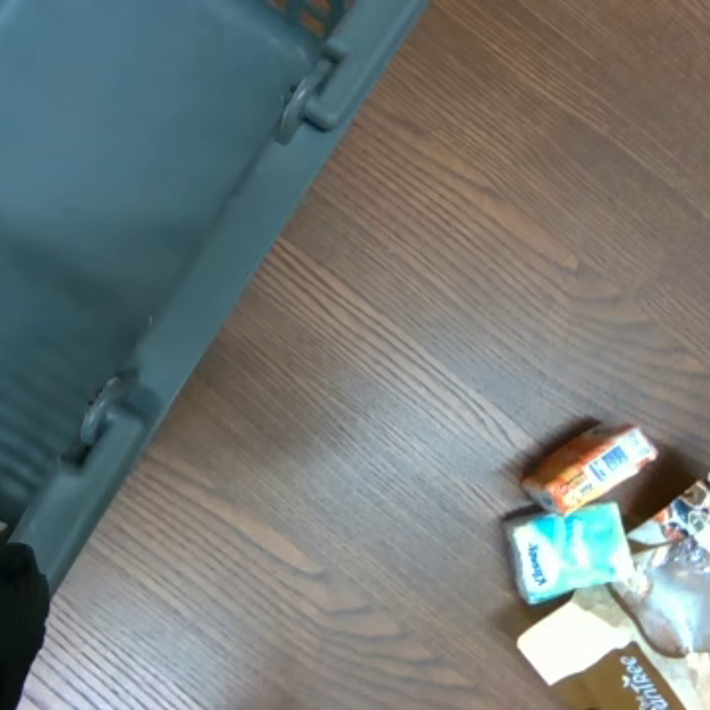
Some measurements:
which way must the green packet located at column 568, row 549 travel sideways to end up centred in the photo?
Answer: left
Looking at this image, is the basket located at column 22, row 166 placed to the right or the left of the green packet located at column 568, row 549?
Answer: left
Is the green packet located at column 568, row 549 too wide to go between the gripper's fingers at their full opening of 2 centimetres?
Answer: yes
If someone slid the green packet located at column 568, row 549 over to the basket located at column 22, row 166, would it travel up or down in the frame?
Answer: up
